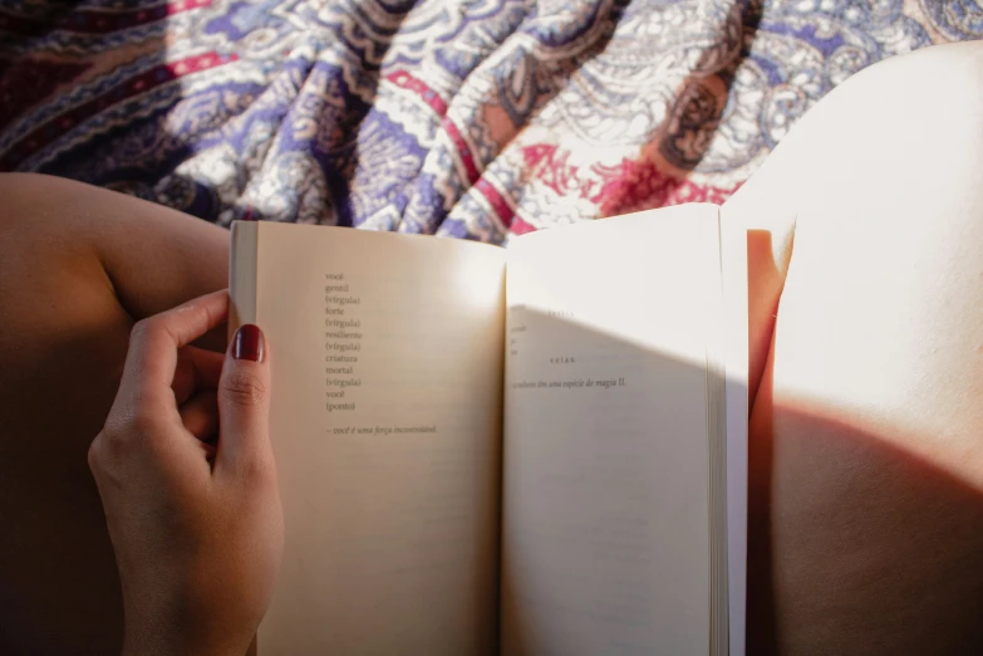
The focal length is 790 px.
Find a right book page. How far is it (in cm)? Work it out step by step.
Location: (614, 439)
Opposite edges: (603, 650), (625, 216)
Size in pixels = √((625 - 603)² + (650 - 216)²) = 435 px
Real size ≈ 19.3 cm
Depth = focal length × real size / size in pixels = 790 × 19.3 / 435 = 35.1 cm
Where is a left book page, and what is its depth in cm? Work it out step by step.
Location: (381, 434)
Opposite edges: (358, 230), (399, 652)
Size in pixels = √((399 - 358)² + (652 - 230)²) = 424 px
Real size ≈ 19.7 cm
Depth = focal length × real size / size in pixels = 790 × 19.7 / 424 = 36.7 cm
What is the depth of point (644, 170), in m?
0.508
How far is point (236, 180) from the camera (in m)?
0.524
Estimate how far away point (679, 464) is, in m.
0.336
